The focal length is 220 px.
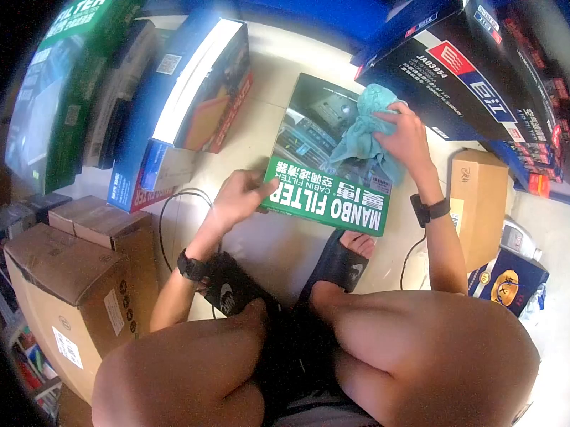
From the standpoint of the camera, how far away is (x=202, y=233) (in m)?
0.30

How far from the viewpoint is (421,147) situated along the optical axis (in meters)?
0.32

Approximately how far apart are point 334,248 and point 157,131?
0.43 meters

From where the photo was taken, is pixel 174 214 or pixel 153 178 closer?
pixel 153 178

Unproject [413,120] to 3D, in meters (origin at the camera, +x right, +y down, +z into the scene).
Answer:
(0.221, -0.170, 0.315)

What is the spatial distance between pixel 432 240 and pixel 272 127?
40.0cm

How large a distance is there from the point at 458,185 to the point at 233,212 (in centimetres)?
58.3

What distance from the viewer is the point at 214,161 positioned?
1.531ft

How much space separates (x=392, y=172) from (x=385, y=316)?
1.047ft

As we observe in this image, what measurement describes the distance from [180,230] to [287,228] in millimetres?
265

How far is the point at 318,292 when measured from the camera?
0.46 metres

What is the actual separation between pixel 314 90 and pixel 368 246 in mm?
376

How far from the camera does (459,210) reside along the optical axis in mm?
479

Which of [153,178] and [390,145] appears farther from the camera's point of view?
[390,145]

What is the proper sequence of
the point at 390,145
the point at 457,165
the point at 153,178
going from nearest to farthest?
1. the point at 153,178
2. the point at 390,145
3. the point at 457,165

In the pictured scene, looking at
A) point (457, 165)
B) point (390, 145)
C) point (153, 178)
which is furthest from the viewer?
point (457, 165)

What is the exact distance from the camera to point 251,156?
464 millimetres

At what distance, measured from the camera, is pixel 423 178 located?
0.32 meters

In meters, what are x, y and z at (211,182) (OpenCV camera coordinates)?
(-0.166, -0.070, 0.469)

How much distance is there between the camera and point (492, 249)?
498 mm

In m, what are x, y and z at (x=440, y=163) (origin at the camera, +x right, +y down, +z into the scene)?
(0.459, -0.158, 0.523)

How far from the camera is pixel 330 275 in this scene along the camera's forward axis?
494 millimetres
